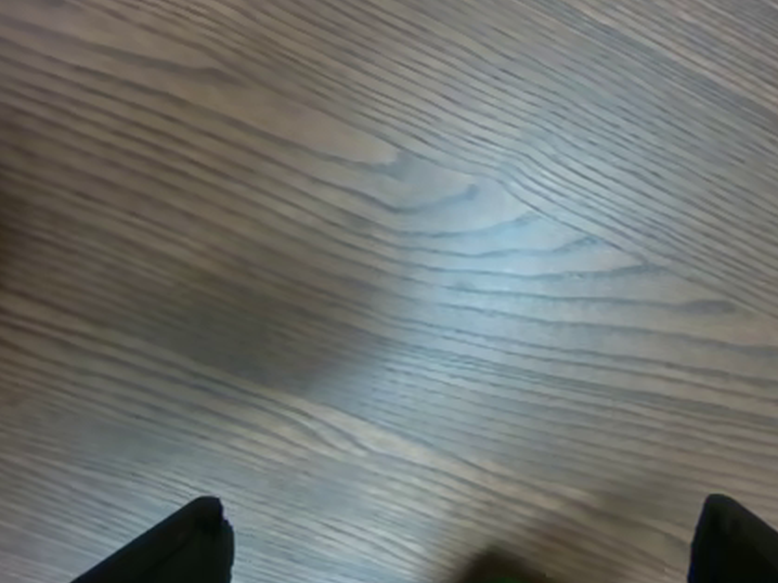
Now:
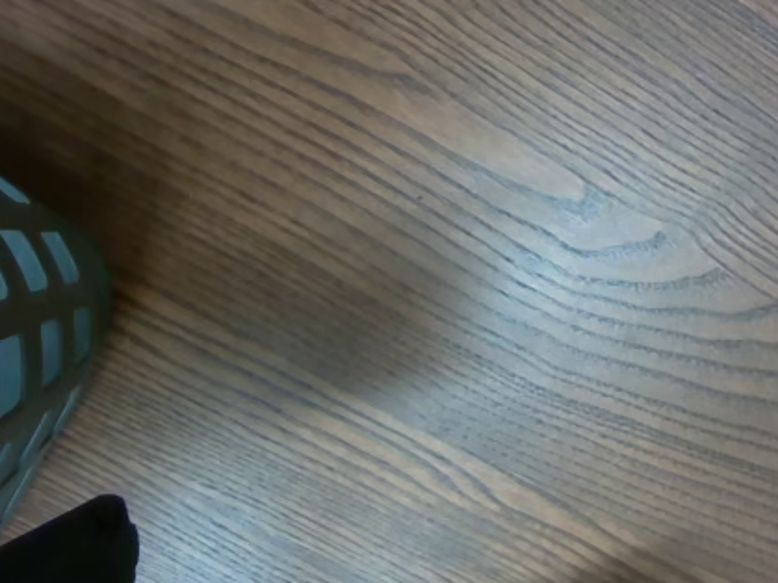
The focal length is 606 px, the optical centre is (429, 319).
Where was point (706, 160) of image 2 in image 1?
[502, 115]
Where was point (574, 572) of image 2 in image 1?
[447, 504]
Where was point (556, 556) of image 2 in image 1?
[427, 491]
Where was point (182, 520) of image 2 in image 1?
[69, 503]
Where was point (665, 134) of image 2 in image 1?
[461, 96]
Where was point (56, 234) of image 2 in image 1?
out of view
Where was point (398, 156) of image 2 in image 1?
[220, 143]
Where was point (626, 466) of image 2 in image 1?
[477, 400]
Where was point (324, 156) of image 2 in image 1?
[150, 151]
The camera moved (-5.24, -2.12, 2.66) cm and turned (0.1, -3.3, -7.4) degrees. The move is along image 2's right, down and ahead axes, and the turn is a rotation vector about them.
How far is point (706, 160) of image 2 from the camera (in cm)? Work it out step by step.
Match in image 1: (502, 115)
Lens distortion: small
Without the rotation = (502, 115) rotated by (-0.1, 3.3, 7.4) degrees = (564, 128)
Parallax in x = 564 - 706 = -142 px
Pixels from centre = 564 - 429 = 135 px
Depth = (focal length · move right - pixels from centre · move ahead) / parallax = (606 · (-5.24) - 135 · 2.66) / (-142) = (-3175.44 - 359.1) / (-142) = -3534.54 / (-142) = 24.9 cm
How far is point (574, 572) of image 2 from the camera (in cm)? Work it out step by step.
Match in image 1: (447, 504)
Lens distortion: small
Without the rotation = (447, 504) rotated by (-0.1, 3.3, 7.4) degrees = (458, 509)
Parallax in x = 458 - 574 = -116 px
Pixels from centre = 458 - 429 = 29 px
Depth = (focal length · move right - pixels from centre · move ahead) / parallax = (606 · (-5.24) - 29 · 2.66) / (-116) = (-3175.44 - 77.14) / (-116) = -3252.58 / (-116) = 28.0 cm
